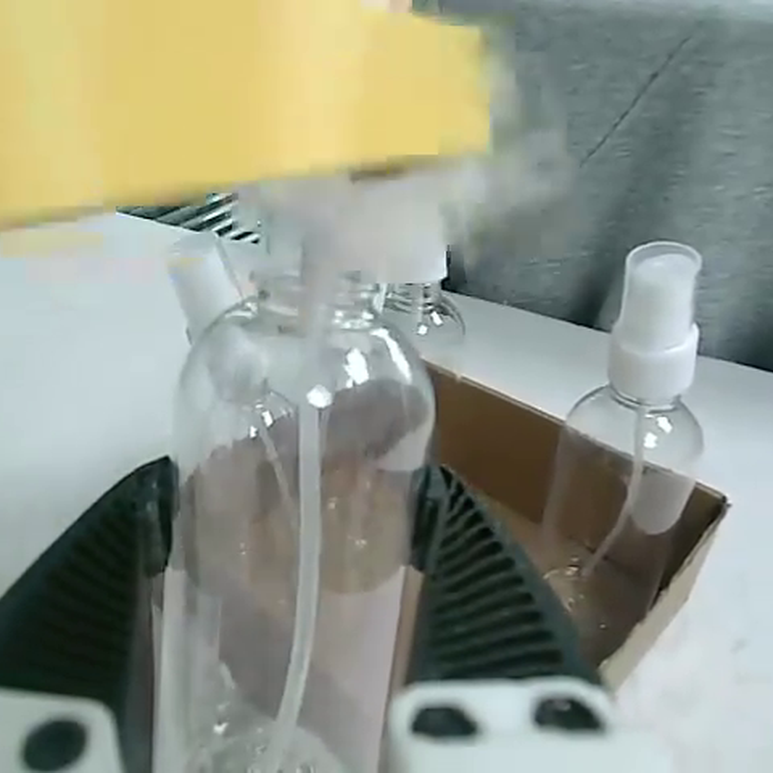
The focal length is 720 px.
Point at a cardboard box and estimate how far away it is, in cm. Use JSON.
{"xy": [493, 438], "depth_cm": 32.6}
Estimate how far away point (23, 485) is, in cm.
35.3
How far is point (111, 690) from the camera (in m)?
0.083
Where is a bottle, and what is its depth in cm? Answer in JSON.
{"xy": [303, 430], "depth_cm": 11.6}
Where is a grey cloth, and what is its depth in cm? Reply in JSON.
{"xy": [678, 100], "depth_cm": 38.7}
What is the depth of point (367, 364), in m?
0.117
